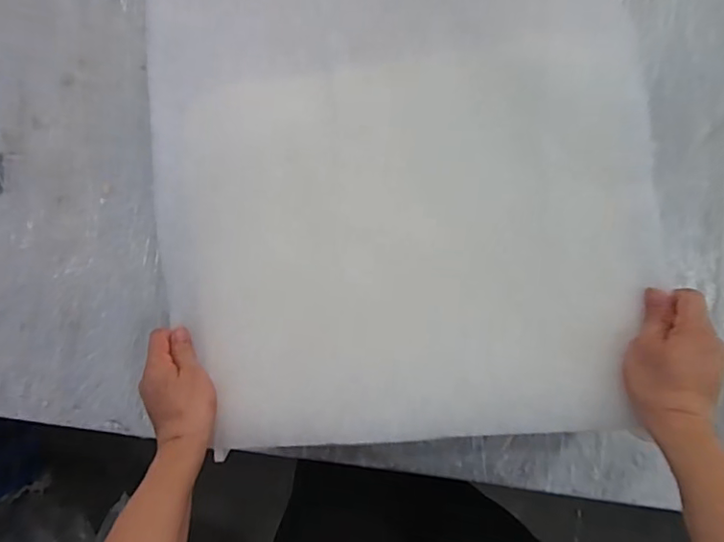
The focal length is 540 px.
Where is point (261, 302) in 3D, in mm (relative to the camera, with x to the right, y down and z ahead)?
(-117, 35, 603)

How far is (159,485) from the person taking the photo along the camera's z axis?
0.483 meters

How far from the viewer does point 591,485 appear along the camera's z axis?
65.1 centimetres

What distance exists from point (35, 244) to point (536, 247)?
606mm

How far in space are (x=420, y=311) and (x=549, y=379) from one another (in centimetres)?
14.4

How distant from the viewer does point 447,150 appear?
0.589 meters

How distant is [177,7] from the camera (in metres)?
0.563

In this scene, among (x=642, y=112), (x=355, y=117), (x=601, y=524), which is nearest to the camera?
(x=642, y=112)

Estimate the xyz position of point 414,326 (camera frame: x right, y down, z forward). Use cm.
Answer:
(5.3, 5.9, 59.8)

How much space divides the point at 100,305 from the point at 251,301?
0.713 ft

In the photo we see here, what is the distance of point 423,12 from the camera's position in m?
0.593

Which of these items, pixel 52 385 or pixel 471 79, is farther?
pixel 52 385

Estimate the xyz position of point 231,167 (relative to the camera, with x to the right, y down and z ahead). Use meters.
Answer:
(-0.148, -0.117, 0.586)

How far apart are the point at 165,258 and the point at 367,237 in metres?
0.227

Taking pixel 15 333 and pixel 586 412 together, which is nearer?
pixel 586 412

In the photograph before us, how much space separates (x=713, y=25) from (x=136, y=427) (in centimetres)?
81.3

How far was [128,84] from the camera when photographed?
0.630 metres

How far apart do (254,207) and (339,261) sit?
11.5 centimetres

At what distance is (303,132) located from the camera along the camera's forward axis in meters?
0.596

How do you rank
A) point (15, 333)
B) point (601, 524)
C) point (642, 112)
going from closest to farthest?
point (642, 112), point (15, 333), point (601, 524)

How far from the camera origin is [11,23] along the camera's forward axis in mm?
639

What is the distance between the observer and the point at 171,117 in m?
0.556

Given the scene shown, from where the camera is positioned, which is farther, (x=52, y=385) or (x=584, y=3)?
(x=52, y=385)
